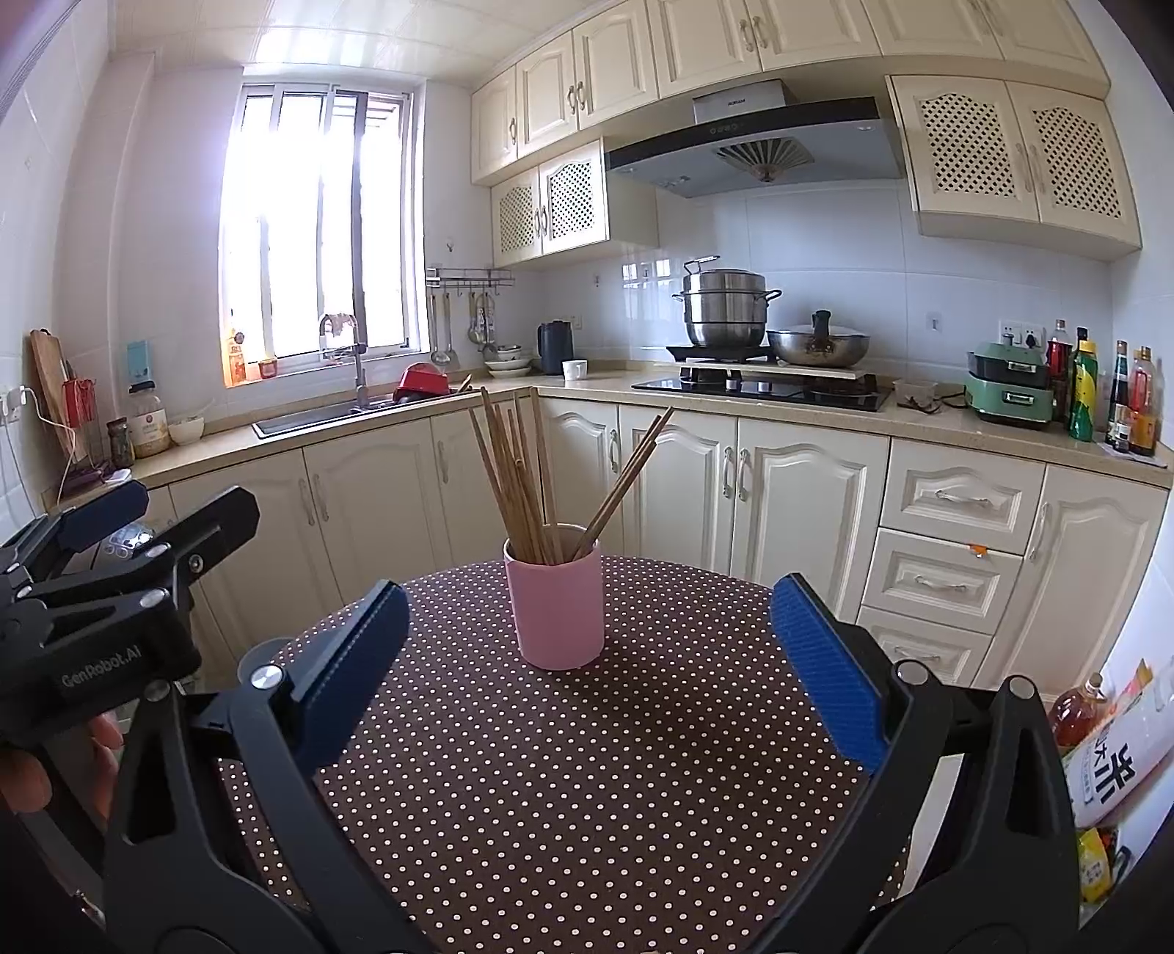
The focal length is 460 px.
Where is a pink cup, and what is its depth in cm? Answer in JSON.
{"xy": [556, 604], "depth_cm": 31.4}
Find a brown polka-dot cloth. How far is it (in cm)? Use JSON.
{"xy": [642, 800], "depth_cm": 21.1}
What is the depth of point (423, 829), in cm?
18.7
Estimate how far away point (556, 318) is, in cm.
207.0
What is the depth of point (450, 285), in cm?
180.4
